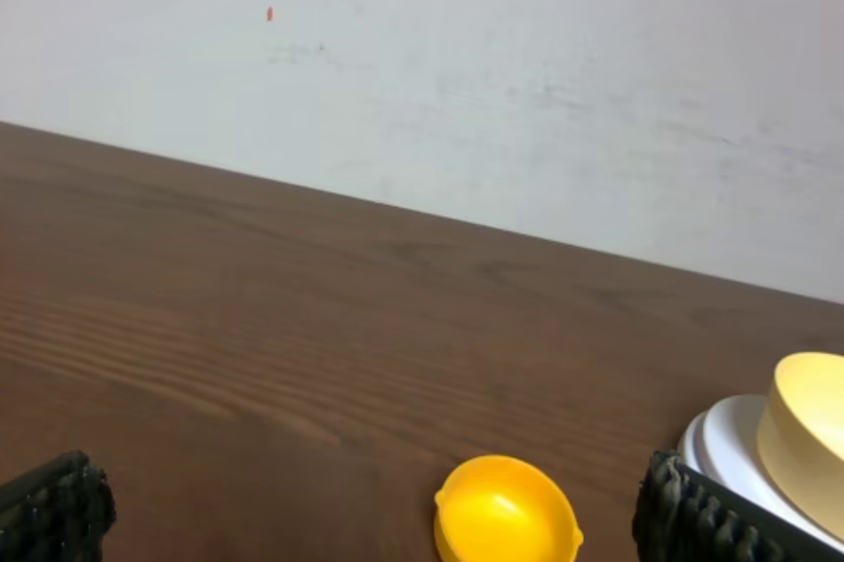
In the camera's view, which way, right or left, should the yellow scoop at pixel (x=507, y=533) be pushed to move it away from the gripper? Answer: right
Nudging the white scale at pixel (x=719, y=434) so it sits further from the image's vertical centre line means moving it which way, right or left? Answer: right
Pushed sideways the short way to the frame's border, which border does the white scale at pixel (x=719, y=434) hit, left or right? Answer: right
